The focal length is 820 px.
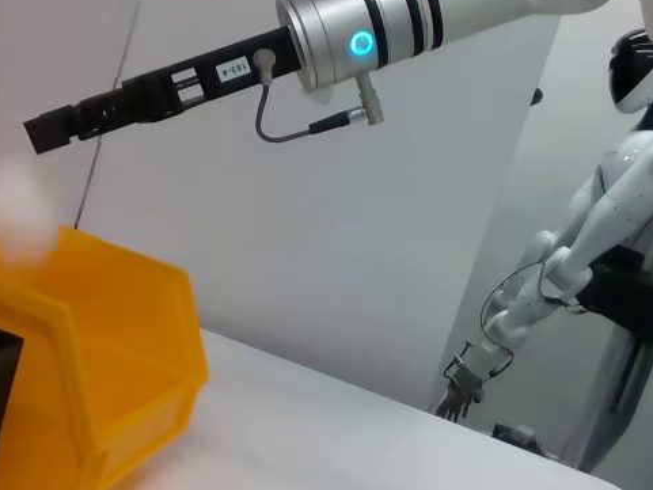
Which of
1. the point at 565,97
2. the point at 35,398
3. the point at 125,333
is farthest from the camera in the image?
the point at 565,97

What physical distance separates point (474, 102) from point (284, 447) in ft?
1.292

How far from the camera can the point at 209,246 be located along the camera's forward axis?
2.832 ft

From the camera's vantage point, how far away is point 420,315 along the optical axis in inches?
33.44

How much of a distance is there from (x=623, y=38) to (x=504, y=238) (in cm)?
74.3

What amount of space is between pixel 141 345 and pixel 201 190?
1.113ft

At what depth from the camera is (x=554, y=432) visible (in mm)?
2535

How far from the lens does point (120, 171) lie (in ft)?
2.836

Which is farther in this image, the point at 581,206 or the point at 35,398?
the point at 581,206

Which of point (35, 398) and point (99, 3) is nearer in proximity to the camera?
point (35, 398)

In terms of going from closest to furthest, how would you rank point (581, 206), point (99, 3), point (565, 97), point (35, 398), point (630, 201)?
1. point (35, 398)
2. point (99, 3)
3. point (630, 201)
4. point (581, 206)
5. point (565, 97)

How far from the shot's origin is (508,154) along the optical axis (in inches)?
32.39

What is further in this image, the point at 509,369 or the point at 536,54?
the point at 509,369

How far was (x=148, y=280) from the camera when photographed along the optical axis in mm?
535

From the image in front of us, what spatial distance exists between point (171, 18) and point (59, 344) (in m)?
0.515

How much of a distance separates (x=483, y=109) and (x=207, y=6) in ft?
0.971

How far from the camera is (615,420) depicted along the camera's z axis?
202.1 centimetres

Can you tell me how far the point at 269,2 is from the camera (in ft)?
2.715

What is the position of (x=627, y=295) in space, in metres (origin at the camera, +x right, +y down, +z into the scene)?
(0.721, 0.120, 1.969)

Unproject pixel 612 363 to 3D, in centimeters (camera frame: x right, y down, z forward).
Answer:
(71.2, 29.4, 205.1)

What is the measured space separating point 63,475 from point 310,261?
459 millimetres

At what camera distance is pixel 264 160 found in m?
0.847

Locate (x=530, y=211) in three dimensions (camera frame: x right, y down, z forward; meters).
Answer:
(0.630, -0.105, 2.542)
